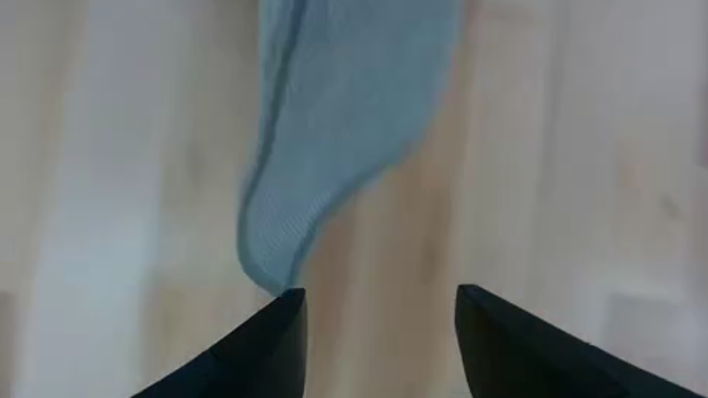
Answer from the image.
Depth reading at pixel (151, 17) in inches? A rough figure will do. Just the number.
8
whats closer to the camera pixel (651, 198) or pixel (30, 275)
pixel (30, 275)
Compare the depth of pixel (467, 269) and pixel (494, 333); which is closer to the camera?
pixel (494, 333)
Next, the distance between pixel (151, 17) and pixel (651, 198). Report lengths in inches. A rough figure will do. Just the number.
10
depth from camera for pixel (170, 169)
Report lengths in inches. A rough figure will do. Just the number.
8
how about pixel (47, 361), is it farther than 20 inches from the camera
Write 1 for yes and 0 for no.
0
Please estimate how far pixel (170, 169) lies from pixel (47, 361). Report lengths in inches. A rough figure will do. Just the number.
4
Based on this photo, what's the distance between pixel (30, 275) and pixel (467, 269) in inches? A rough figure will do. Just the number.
7
